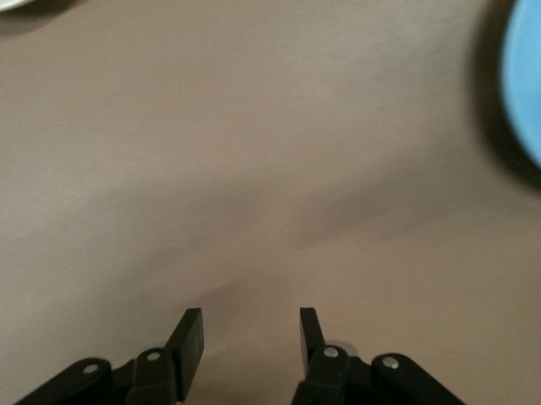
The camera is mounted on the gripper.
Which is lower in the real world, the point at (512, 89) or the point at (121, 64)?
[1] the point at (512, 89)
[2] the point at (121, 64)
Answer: [2] the point at (121, 64)
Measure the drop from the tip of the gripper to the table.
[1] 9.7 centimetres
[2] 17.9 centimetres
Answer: [1] 9.7 centimetres
